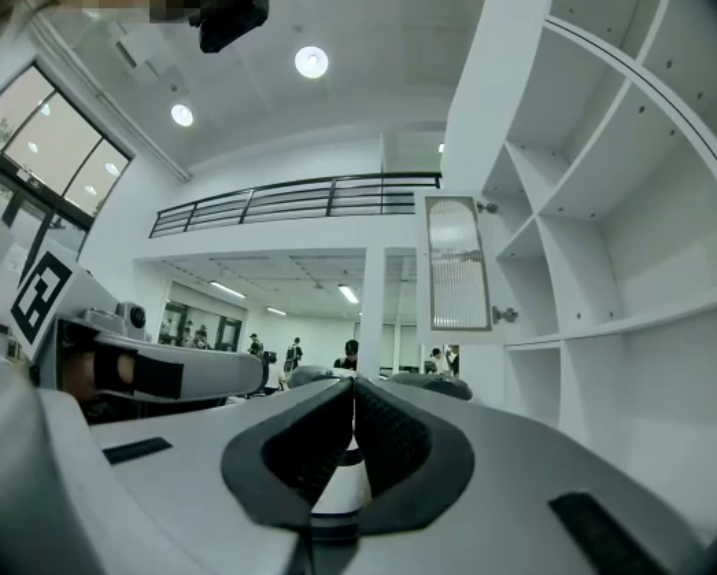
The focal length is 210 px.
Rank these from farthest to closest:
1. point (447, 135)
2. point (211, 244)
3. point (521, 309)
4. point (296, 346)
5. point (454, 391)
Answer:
point (296, 346) > point (211, 244) > point (447, 135) > point (454, 391) > point (521, 309)

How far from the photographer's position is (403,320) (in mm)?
4765

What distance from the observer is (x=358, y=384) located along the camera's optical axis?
0.10m

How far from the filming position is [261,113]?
9.871 feet

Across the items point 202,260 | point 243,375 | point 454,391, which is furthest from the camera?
point 202,260

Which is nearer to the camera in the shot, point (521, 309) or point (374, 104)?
point (521, 309)

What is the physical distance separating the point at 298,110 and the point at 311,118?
331 mm

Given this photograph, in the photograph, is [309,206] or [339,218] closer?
[339,218]

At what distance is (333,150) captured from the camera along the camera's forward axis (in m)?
3.30

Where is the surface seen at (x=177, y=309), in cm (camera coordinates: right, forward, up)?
(-465.9, 433.3, -59.6)

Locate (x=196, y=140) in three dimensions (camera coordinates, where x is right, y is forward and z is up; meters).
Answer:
(-3.657, 3.340, 3.297)

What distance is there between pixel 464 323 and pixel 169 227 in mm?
5244

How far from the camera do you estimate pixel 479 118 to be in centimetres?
110.7

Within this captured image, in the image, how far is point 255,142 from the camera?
334.0cm

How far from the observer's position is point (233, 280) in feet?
14.05

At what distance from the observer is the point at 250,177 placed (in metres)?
3.43

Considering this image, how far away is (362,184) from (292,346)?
419.9 cm

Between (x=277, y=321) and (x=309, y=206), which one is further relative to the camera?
(x=277, y=321)

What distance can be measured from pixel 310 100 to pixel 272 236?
106.57 inches

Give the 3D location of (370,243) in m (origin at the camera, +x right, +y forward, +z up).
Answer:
(0.139, 2.293, 0.493)

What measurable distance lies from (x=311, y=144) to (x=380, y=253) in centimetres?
288.1

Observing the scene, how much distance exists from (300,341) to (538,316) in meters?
5.24

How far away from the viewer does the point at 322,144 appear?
341.8 centimetres
